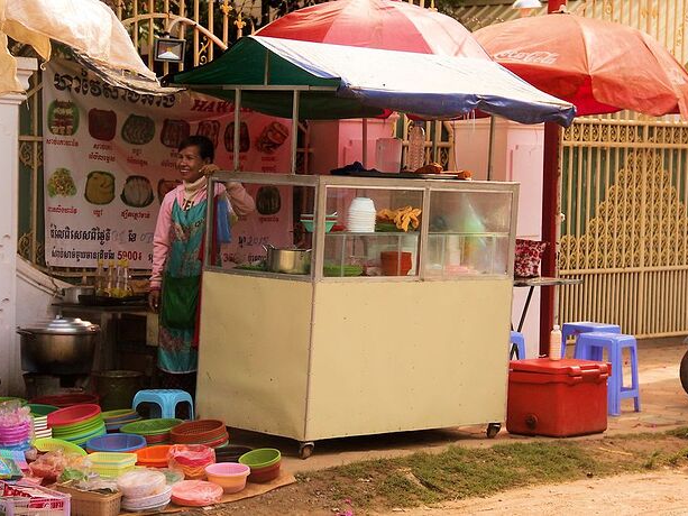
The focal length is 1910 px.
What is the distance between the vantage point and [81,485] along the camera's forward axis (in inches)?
376

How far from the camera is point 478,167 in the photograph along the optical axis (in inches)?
655

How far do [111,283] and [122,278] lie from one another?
0.12 m

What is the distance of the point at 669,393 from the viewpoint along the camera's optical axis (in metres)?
16.1

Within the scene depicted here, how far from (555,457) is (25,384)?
3.54 meters

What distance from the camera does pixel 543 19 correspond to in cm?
1498

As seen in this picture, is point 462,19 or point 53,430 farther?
point 462,19

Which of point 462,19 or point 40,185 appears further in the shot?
point 462,19

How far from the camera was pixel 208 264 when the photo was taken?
39.6ft

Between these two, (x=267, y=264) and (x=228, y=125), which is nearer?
(x=267, y=264)

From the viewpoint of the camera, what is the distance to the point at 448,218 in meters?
12.3

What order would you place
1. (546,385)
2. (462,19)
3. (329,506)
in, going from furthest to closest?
(462,19), (546,385), (329,506)

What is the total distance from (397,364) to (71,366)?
7.02 ft

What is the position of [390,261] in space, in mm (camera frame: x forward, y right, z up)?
(11796, 285, -24)

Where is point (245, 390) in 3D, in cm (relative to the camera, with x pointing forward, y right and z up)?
(1166, -60, -81)

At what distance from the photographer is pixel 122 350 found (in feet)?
44.2

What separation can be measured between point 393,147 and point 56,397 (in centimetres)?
313

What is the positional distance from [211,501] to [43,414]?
172cm

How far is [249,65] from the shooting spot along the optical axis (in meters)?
11.9

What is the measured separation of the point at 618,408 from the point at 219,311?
3927 mm

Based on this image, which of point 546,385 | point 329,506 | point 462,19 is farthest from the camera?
point 462,19

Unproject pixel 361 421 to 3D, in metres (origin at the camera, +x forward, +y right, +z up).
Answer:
(11.60, 0.11, -0.99)

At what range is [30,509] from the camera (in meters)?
8.86
